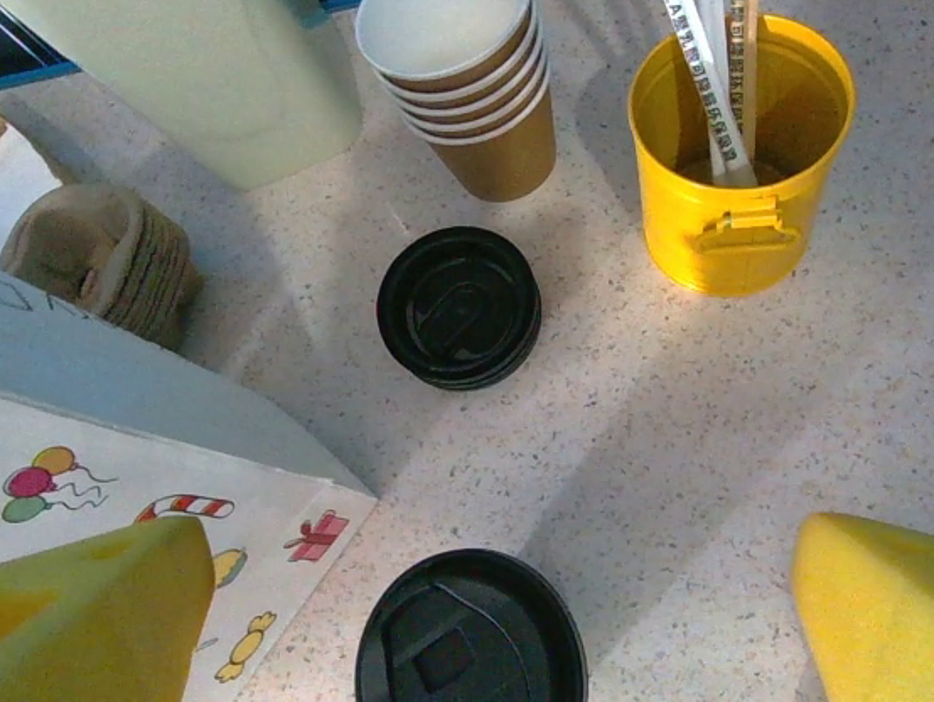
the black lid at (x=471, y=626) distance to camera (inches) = 9.4
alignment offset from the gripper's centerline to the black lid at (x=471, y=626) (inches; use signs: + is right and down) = [-0.3, 5.5]
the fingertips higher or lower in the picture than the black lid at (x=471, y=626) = higher
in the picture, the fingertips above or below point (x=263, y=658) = above
